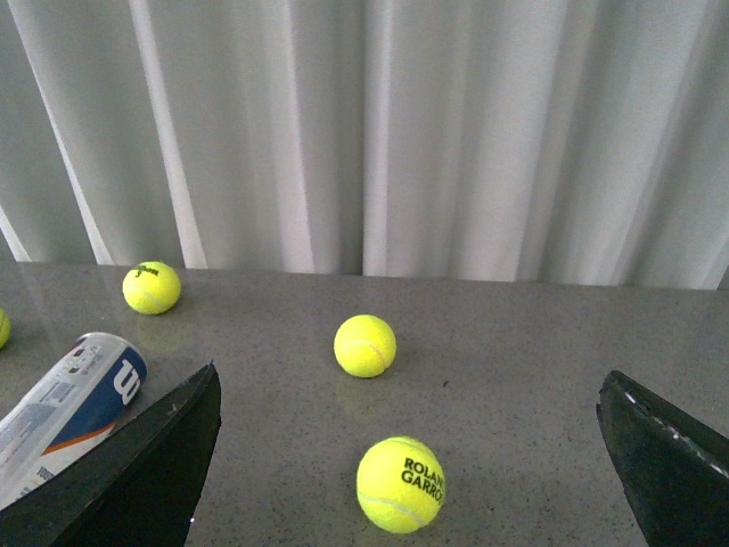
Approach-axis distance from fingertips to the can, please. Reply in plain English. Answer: 7.8 inches.
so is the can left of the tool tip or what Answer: Yes.
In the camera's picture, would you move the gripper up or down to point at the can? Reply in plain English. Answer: The answer is down.
